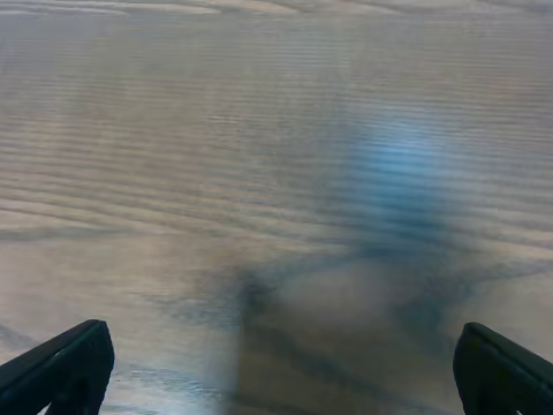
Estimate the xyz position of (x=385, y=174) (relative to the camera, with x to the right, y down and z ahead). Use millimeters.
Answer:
(62, -19, 213)

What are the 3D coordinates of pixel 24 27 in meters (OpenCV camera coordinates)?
(-0.204, -0.146, 0.301)

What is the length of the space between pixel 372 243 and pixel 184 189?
111 mm

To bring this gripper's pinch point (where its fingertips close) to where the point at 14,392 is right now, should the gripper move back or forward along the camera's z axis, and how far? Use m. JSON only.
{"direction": "back", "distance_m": 0.031}

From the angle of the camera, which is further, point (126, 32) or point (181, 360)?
point (126, 32)

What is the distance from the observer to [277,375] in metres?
0.173

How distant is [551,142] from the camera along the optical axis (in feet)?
0.696

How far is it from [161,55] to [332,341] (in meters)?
0.226

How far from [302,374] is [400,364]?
1.78 inches

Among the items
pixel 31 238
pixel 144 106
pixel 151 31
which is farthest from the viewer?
pixel 151 31

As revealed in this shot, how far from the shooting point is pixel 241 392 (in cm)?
17.2

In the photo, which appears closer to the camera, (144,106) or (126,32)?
(144,106)

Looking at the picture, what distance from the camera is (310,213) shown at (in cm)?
20.6

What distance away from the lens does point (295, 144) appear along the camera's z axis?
0.227 metres

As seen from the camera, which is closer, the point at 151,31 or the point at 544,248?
the point at 544,248

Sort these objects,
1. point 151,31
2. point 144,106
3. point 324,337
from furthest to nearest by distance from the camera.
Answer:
1. point 151,31
2. point 144,106
3. point 324,337

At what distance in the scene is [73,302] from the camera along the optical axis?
0.197m

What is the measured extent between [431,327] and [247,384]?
0.091 meters

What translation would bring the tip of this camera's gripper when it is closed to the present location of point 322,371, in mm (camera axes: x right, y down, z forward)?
(21, 42, 77)

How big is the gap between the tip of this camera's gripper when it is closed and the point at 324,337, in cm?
9.1

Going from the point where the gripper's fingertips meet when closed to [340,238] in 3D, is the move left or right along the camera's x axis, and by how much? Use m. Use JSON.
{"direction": "right", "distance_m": 0.034}

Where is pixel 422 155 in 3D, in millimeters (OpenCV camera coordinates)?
(84, -30, 216)

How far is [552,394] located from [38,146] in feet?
0.926

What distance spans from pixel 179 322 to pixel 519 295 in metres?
0.167

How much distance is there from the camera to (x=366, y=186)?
0.211 m

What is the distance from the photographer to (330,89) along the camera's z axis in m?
0.243

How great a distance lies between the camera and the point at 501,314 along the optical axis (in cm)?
17.6
